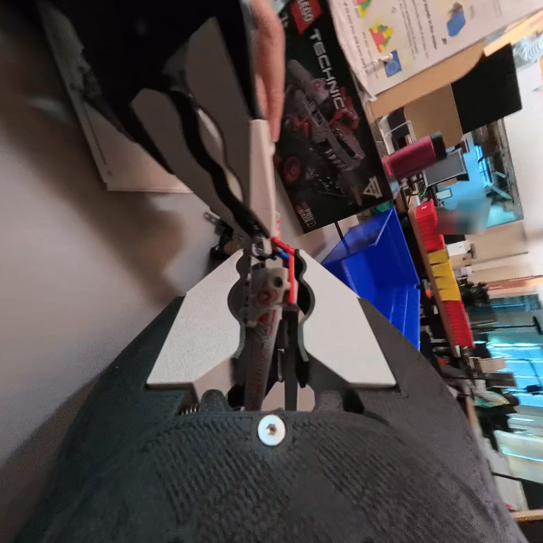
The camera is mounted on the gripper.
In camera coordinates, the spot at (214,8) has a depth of 9.4cm.
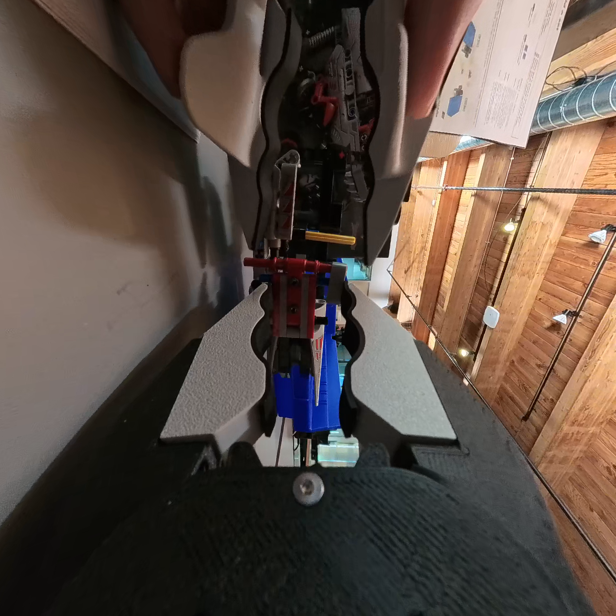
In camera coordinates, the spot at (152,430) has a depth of 6.3cm.
